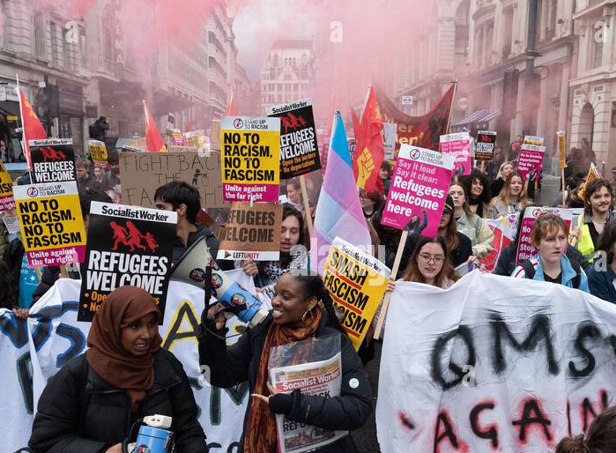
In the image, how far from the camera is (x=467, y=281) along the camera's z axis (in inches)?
160

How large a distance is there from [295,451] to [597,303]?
204 cm

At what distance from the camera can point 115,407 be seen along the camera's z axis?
100.0 inches

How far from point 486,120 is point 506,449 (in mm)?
28626

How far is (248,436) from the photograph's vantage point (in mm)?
3045

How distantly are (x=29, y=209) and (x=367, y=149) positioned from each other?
588 centimetres

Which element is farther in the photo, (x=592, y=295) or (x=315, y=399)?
(x=592, y=295)

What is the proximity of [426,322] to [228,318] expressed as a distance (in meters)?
1.17

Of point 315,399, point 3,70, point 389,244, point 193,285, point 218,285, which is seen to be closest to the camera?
point 315,399

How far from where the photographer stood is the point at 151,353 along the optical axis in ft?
8.61

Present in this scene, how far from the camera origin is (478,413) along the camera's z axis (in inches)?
155

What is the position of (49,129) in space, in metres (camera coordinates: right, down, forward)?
(-12.09, -4.43, 34.09)

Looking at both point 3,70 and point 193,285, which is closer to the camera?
point 193,285

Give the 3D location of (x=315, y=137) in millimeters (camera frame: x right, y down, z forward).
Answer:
(72, -795, 6462)

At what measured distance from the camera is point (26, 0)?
32172mm

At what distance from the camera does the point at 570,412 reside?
154 inches

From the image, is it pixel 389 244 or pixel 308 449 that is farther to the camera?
pixel 389 244

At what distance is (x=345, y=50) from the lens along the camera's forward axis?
40.3 m

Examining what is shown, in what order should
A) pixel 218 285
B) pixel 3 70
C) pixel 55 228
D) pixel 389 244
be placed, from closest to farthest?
pixel 218 285 → pixel 55 228 → pixel 389 244 → pixel 3 70

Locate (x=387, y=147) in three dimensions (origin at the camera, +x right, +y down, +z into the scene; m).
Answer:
(1.62, -1.57, 14.38)

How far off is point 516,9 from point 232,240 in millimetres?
38236

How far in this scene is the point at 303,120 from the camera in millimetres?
6395

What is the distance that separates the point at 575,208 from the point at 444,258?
6.23m
